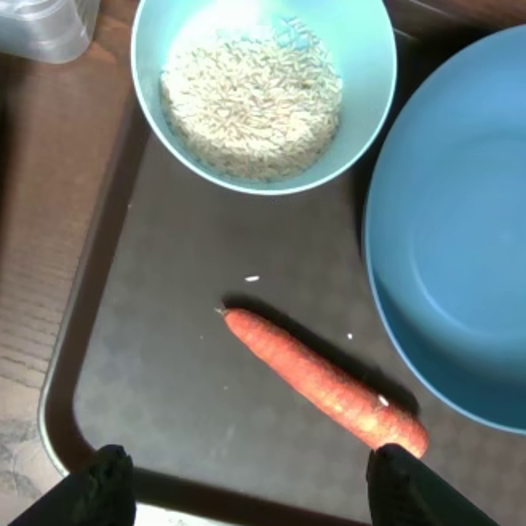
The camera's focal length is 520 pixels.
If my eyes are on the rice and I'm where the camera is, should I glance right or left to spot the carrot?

Right.

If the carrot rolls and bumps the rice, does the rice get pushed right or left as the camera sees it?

Left.

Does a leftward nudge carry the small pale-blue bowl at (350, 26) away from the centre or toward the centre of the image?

Toward the centre.

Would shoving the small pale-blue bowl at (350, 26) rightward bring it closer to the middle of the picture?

No.

